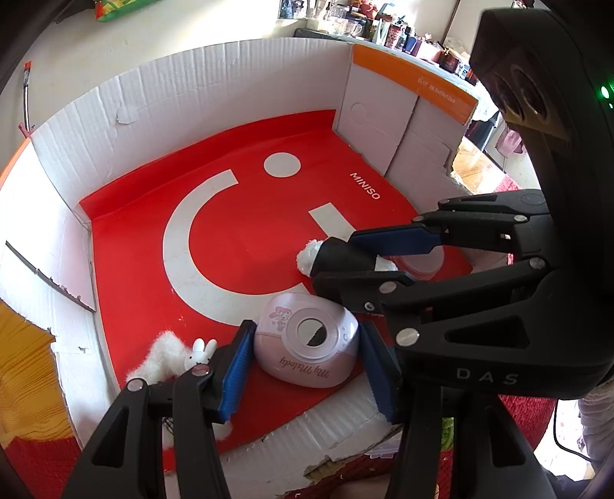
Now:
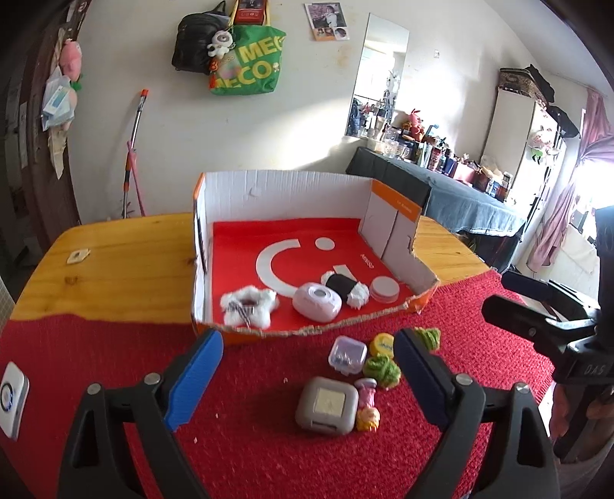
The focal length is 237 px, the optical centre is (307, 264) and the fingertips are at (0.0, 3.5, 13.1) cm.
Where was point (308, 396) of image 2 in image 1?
out of view
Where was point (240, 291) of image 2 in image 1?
[148, 362]
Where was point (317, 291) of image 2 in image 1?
[307, 328]
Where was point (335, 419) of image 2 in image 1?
out of view
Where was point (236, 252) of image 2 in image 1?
[127, 238]
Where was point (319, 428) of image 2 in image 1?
out of view
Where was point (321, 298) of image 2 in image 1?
[320, 349]
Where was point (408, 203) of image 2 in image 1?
[447, 86]
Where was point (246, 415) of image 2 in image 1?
out of view
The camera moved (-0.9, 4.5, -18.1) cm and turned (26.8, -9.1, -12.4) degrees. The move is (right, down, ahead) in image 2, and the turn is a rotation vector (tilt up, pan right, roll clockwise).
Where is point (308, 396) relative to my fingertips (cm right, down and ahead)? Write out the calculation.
Same point in image 1: out of view, so can't triangulate
Estimated depth ≈ 17.8 cm
Right of the camera ≈ 0.0 cm
Down from the camera ≈ 11.1 cm
Offset = (right, down, depth) − fingertips = (0.0, 11.1, 17.8) − (0.0, 3.5, 13.1) = (0.0, 7.6, 4.7) cm
Would the fingertips close on that exact spot? no
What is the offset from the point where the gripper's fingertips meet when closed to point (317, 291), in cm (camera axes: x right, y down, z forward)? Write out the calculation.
Same point in image 1: (307, 328)
Lens distortion: small
Corrected for the turn = (307, 328) rotated by (-26.8, 9.1, 12.4) degrees = (318, 480)
Disparity in y = 480 − 291 = 189 px
Pixels from centre = 480 − 264 = 216 px
Depth = (focal length × move down − pixels from centre × move ahead) / disparity = (237 × 4.5 − 216 × (-18.1)) / 189 = (1066.5 − (-3909.6)) / 189 = 4976.1 / 189 = 26.3 cm
Right of the camera = (x − centre x) × depth / focal length = (317 − 307) × 26.3 / 237 = 1.1 cm
Down from the camera = (y − centre y) × depth / focal length = (291 − 264) × 26.3 / 237 = 3.0 cm
Offset = (right, down, depth) − fingertips = (1.1, 3.0, 26.3) − (0.0, 3.5, 13.1) = (1.1, -0.5, 13.2) cm
Would the fingertips close on that exact spot? no
